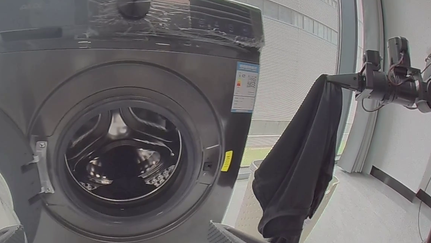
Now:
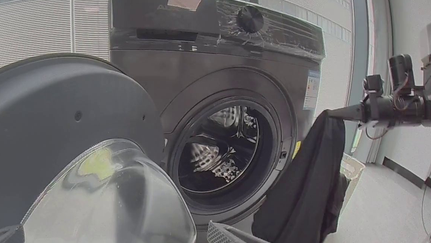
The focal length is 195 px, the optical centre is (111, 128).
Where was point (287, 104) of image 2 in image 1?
[205, 105]
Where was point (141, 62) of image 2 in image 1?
[10, 64]
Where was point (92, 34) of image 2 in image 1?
hidden
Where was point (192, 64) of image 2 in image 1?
[61, 62]
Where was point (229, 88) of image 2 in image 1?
[115, 86]
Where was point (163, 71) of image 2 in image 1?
[31, 71]
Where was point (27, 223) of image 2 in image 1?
out of view
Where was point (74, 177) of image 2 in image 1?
out of view
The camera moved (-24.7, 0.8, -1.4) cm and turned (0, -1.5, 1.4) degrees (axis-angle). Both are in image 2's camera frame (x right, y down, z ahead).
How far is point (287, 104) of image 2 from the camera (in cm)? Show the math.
Match in image 1: (205, 105)
Lens distortion: too large to triangulate
Depth by eye ≈ 39.6 cm
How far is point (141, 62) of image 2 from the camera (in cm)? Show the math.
Match in image 1: (10, 64)
Lens distortion: too large to triangulate
Depth by eye ≈ 36.1 cm
